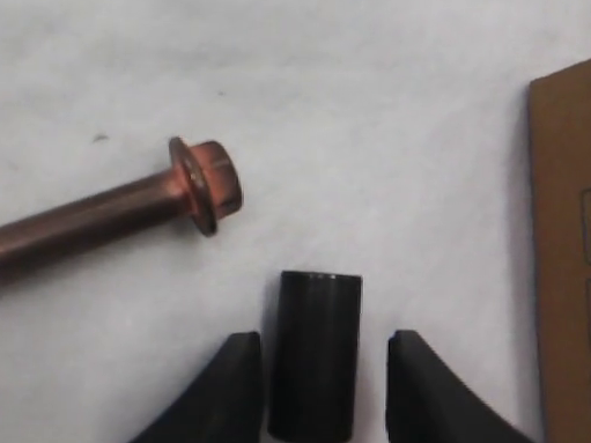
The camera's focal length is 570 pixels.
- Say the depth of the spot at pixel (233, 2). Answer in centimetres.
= 12.8
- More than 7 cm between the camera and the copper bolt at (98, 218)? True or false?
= True.
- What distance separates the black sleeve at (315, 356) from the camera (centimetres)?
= 11.8
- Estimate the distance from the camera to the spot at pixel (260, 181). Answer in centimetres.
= 12.8
